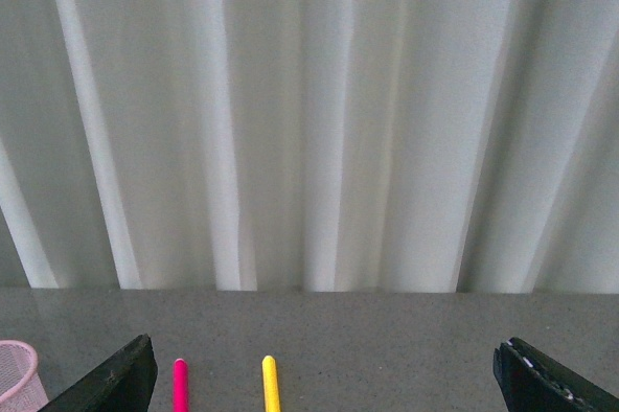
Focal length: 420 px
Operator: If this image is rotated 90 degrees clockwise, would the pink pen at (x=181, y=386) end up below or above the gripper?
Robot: Above.
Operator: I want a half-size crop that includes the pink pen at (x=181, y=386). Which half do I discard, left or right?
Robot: Right.
